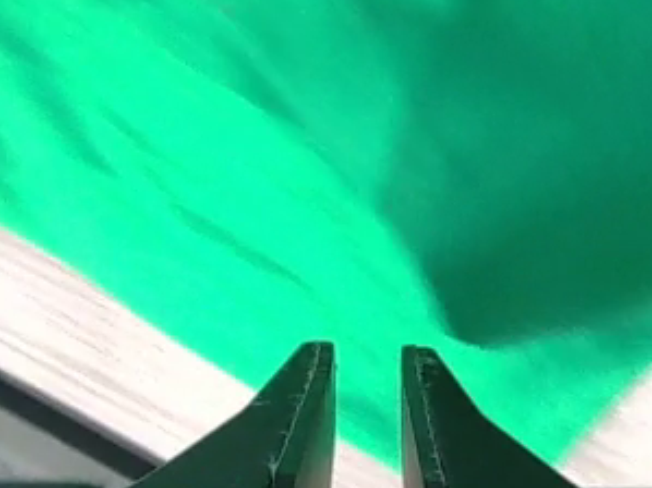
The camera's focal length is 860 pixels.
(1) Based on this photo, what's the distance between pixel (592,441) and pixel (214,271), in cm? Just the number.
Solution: 10.6
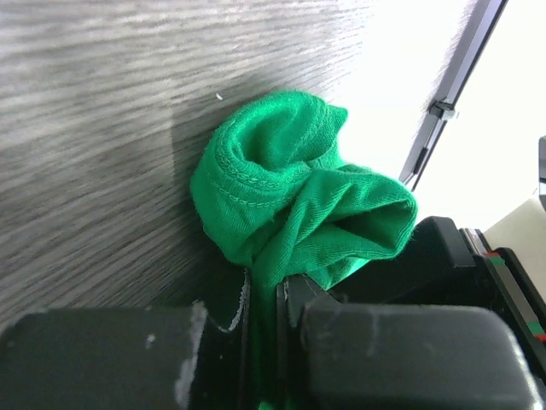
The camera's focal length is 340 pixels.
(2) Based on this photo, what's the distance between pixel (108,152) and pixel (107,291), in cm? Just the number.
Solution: 3.9
